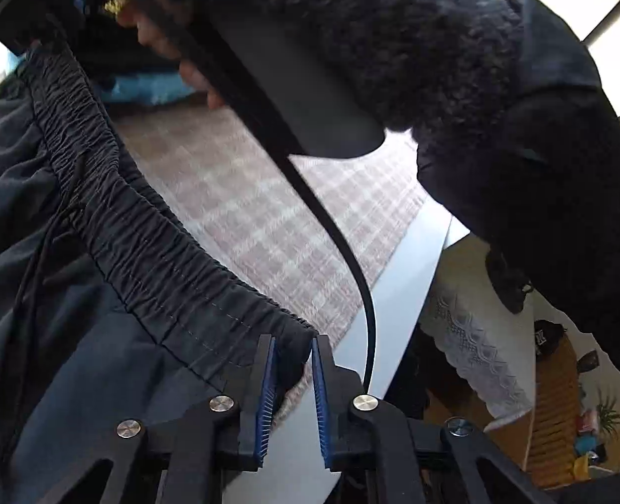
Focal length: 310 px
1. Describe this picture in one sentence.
A two-jawed gripper is closing around the edge of a dark garment's gathered waistband on a surface with a checked cloth, while a person's dark-sleeved arm reaches in from above.
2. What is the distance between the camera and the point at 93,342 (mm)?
The point at 93,342 sits about 145 mm away.
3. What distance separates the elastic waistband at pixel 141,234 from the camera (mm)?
168 mm from the camera.
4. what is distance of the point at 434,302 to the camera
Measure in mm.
Its depth is about 722 mm.
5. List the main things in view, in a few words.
Gripper jaws, dark garment, checked cloth, sleeved arm, black cable, lace-edged cloth, plant
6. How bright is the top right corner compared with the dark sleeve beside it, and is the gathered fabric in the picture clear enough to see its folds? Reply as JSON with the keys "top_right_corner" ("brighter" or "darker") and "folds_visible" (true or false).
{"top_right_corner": "brighter", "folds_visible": true}
